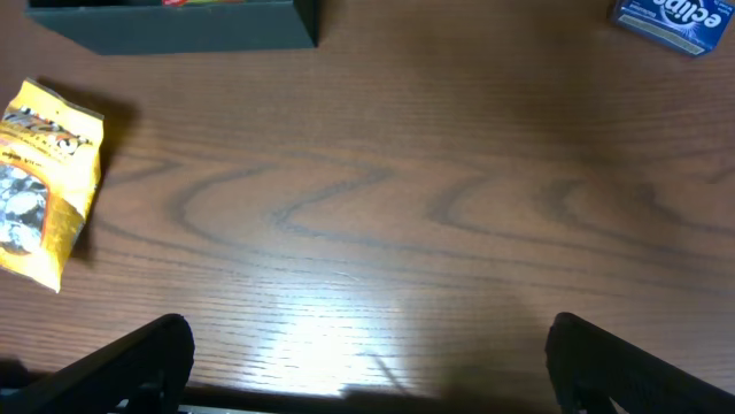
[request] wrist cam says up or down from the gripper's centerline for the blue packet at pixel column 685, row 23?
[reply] up
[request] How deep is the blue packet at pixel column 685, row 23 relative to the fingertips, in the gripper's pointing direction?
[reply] 246 millimetres
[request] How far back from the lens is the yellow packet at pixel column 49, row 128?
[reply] 311 millimetres
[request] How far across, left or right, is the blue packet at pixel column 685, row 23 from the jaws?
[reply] right: 244 millimetres
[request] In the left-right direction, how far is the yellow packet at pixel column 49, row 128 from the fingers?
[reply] left: 267 millimetres
